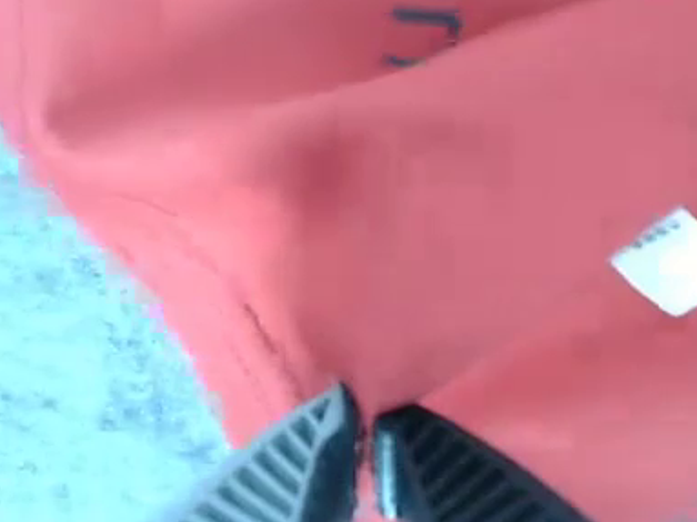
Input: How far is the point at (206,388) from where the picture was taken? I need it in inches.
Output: Its depth is about 8.0 inches.
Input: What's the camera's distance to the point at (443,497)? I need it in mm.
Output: It's roughly 104 millimetres from the lens.
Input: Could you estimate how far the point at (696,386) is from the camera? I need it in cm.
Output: 18.2 centimetres or so.
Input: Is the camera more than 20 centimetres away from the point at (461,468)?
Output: no
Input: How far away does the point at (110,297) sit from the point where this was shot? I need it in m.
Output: I'd say 0.199 metres.
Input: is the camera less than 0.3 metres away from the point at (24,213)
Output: yes
